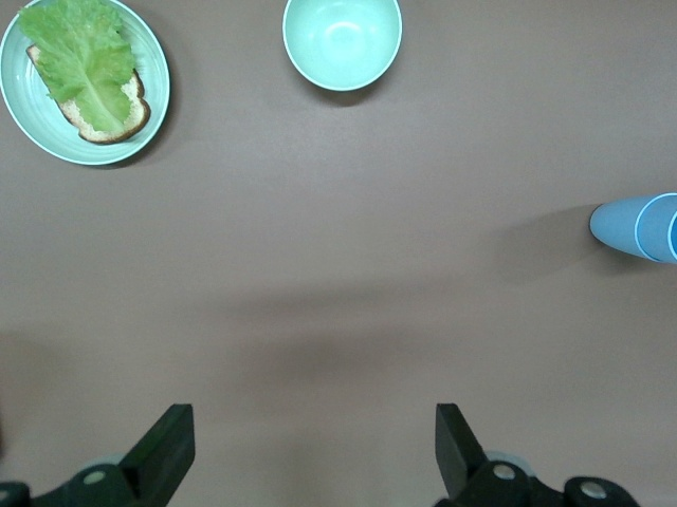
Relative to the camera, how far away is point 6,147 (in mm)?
521

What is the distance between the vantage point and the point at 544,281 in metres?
0.566

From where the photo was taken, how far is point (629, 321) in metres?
0.579

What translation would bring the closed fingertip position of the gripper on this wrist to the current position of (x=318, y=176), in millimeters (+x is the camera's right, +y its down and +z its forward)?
(-20, -168, 372)

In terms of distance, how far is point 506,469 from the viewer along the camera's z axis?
10.3 cm

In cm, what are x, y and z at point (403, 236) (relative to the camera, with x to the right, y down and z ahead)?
(8.3, -3.0, 55.1)

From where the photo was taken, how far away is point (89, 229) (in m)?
0.540

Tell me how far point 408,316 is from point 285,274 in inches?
7.09

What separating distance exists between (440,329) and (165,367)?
38.9 cm

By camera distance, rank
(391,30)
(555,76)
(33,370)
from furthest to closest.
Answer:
(33,370)
(555,76)
(391,30)

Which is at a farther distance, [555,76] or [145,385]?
[145,385]

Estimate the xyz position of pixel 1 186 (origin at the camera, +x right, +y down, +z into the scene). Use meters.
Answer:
(-0.442, -0.093, 0.528)

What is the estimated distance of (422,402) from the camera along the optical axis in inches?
23.23

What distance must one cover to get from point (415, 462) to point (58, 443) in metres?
0.520

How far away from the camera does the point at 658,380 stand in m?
0.594

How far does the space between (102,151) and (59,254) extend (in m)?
0.152

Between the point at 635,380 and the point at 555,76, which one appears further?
the point at 635,380

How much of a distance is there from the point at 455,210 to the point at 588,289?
22.3 cm

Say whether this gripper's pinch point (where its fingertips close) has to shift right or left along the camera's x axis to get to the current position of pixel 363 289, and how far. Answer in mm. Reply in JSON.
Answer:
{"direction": "right", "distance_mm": 40}

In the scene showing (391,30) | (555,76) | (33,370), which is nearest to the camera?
(391,30)

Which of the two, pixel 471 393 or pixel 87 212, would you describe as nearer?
pixel 87 212

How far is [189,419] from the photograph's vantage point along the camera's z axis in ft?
0.482

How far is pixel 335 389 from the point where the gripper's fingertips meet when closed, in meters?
0.437

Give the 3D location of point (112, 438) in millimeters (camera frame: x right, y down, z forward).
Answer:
(-332, 262, 588)

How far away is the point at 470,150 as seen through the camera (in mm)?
535

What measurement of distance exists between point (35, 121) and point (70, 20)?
0.130m

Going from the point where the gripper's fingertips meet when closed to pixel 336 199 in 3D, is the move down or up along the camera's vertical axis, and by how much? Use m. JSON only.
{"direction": "up", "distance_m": 0.140}
